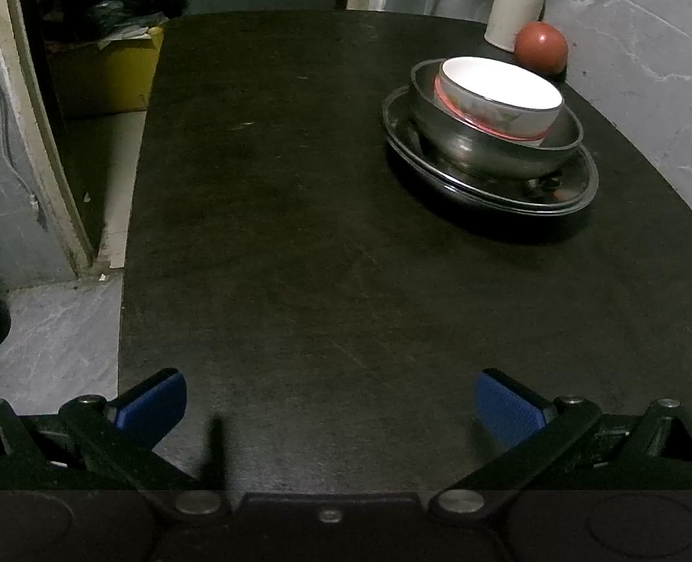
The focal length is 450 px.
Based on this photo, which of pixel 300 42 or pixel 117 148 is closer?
pixel 300 42

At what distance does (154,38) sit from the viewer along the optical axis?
4.460 ft

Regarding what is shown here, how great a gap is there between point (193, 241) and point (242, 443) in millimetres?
122

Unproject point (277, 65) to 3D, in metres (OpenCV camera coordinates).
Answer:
(-0.067, -0.213, 0.403)

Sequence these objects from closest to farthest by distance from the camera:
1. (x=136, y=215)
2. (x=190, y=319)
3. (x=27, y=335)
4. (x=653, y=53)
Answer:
(x=190, y=319) < (x=136, y=215) < (x=653, y=53) < (x=27, y=335)

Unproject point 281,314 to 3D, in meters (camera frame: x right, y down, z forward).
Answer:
(-0.032, 0.017, 0.222)

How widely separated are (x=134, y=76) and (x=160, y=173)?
5.072ft

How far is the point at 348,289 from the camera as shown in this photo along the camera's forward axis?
0.236 m

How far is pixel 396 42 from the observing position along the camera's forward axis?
48.1cm

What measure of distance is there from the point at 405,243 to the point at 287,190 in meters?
0.083

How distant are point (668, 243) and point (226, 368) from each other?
1.146ft

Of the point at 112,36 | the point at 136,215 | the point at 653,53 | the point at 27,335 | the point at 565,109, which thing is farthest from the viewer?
the point at 112,36

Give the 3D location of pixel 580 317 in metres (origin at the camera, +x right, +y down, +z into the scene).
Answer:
(0.141, 0.023, 0.242)

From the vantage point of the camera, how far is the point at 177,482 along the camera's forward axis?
66mm

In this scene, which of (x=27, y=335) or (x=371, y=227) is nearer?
(x=371, y=227)

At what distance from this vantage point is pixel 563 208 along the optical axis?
256 mm

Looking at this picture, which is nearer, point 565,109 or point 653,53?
point 565,109

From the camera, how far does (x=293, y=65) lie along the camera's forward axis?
407mm

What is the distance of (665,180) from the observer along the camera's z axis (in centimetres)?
37.0

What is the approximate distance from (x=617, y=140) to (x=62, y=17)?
68.64 inches

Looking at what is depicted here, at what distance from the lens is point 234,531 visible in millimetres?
54

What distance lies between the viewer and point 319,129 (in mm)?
333

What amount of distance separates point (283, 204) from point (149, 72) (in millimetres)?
1588
